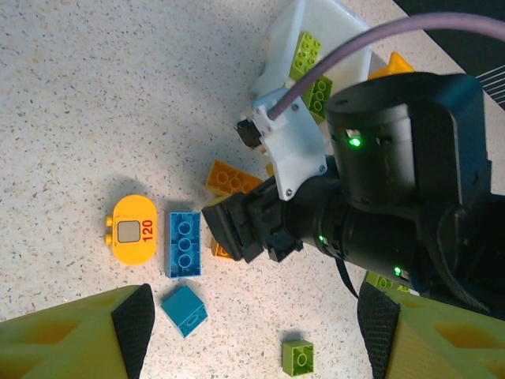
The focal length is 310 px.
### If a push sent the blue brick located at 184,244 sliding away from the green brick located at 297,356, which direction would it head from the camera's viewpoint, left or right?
Left.

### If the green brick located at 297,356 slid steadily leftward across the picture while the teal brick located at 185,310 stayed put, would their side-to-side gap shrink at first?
Yes.

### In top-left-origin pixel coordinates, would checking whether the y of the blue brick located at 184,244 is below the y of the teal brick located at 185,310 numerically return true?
Yes.

